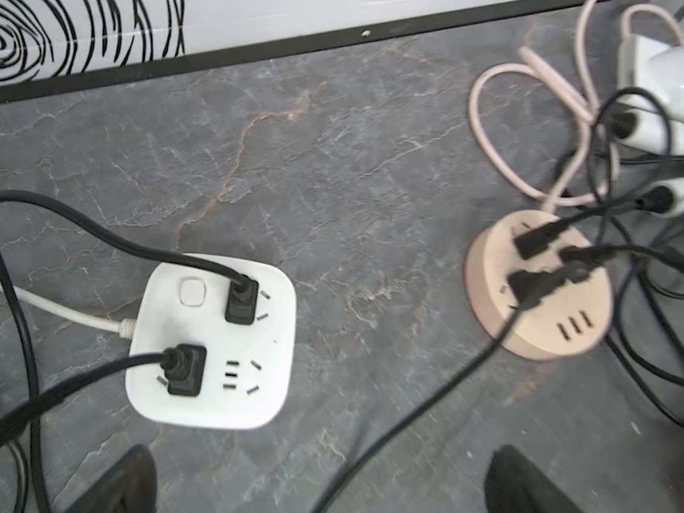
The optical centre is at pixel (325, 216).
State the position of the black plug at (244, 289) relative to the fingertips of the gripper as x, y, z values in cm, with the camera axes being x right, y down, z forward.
(-5.0, -1.3, 16.4)
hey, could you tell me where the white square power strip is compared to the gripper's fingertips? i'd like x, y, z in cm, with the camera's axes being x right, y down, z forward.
(-5.1, 4.8, 15.4)
